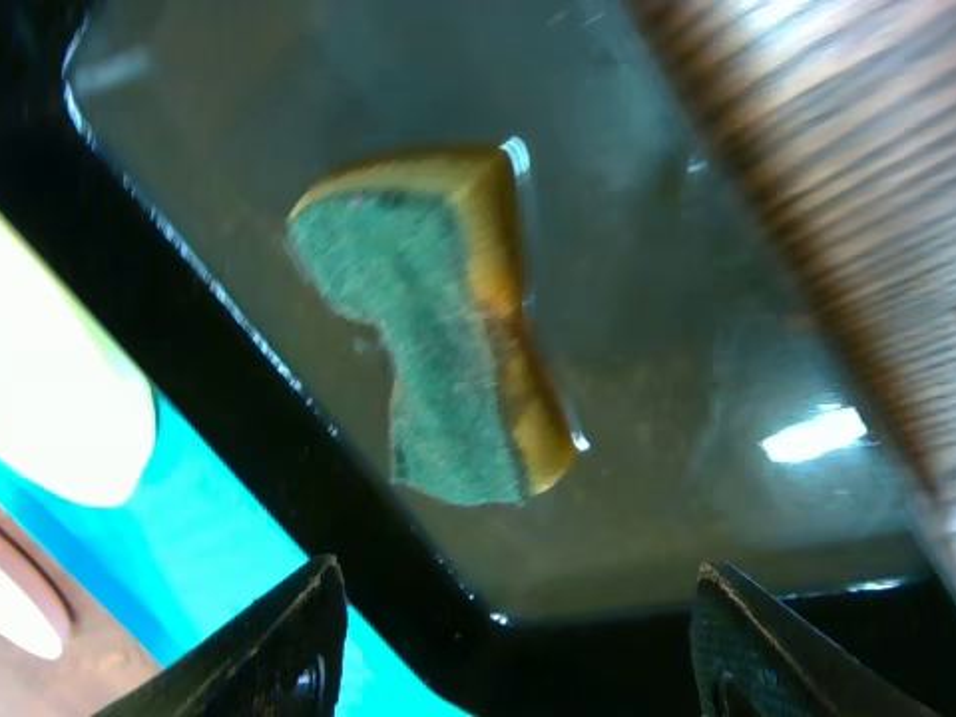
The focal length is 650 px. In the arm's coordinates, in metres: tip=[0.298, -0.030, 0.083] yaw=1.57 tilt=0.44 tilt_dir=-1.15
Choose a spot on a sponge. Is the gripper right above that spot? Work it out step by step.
Sponge: at (405, 245)
Spot straight below the gripper: (658, 312)
Error right in the picture ≈ -0.054 m
Error up in the picture ≈ 0.019 m
Picture right, in the arm's axes = (cos(yaw), sin(yaw)) = (cos(1.57), sin(1.57)) = (0.001, 1.000)
Picture up, in the arm's axes = (-sin(yaw), cos(yaw)) = (-1.000, 0.001)
Move = error right · picture right + error up · picture up = -0.054 · (0.001, 1.000) + 0.019 · (-1.000, 0.001) = (-0.019, -0.054) m
Target = tip + move = (0.298, -0.030) + (-0.019, -0.054) = (0.279, -0.084) m
Distance to move = √((-0.019)² + (-0.054)²) = 0.057 m
Lined up (within 0.02 m)? 0.057 ≥ 0.02, so no
